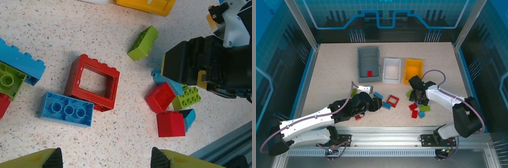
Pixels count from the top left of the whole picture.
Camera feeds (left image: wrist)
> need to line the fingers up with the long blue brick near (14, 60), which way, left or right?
left
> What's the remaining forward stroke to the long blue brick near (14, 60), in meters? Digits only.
0.133
